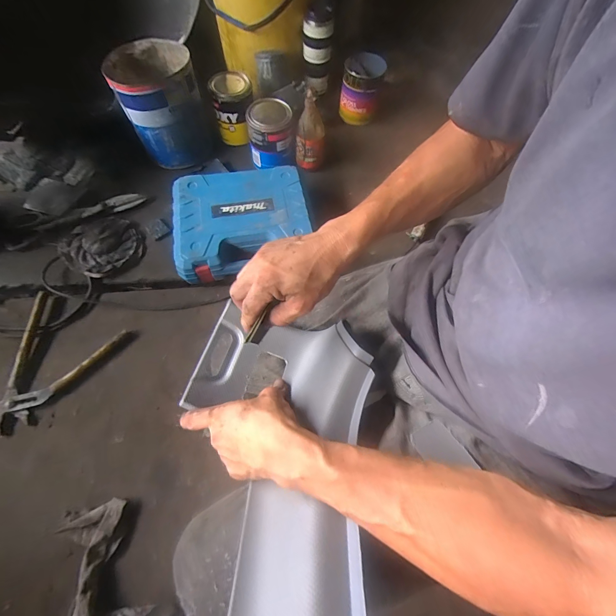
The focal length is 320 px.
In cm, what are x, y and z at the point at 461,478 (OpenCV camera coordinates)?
(11.2, 12.5, 23.5)

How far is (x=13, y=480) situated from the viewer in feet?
1.697

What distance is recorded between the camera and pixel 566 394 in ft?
0.689

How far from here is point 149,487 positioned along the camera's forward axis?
1.695 feet

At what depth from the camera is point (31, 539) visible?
47.9 cm

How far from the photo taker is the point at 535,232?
24.8 centimetres

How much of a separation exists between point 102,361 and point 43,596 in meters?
0.336

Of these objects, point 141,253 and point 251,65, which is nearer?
point 141,253

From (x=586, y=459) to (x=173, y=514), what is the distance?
1.767 feet

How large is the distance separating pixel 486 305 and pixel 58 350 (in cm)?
69.6

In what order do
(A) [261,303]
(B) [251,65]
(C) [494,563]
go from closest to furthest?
(C) [494,563] < (A) [261,303] < (B) [251,65]

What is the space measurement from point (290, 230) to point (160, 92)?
377 millimetres

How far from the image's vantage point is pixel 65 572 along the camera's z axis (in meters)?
0.464

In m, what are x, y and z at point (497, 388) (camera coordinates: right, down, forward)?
(0.152, 0.065, 0.259)

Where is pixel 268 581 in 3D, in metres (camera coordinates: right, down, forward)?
(-0.031, 0.213, 0.252)

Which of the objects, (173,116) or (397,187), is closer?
(397,187)

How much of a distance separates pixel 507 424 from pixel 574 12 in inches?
11.00

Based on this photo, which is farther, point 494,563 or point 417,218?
point 417,218

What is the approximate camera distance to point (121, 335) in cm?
60.3

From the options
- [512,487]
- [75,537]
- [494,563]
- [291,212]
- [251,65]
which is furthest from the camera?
[251,65]

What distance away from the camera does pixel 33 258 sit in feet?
2.183

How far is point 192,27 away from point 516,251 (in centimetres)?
96.8

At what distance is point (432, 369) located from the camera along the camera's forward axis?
33.6 cm
